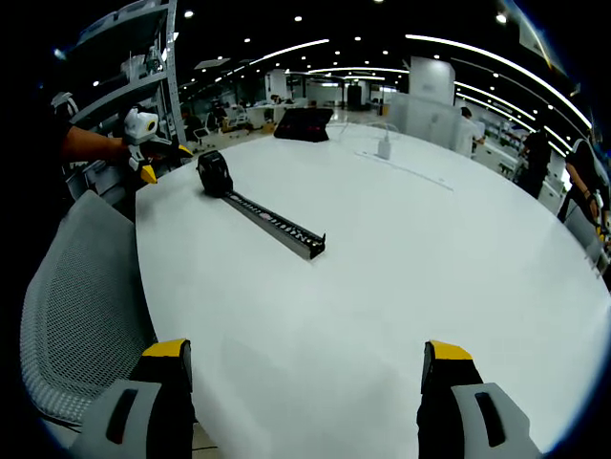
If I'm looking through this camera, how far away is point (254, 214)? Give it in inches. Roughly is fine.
11 in
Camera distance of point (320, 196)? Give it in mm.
334 mm
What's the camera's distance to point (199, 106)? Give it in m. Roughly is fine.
3.72 m
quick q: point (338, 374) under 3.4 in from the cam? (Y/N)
N
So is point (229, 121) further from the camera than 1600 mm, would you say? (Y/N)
Y
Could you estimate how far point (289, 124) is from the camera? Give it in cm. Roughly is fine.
68 cm
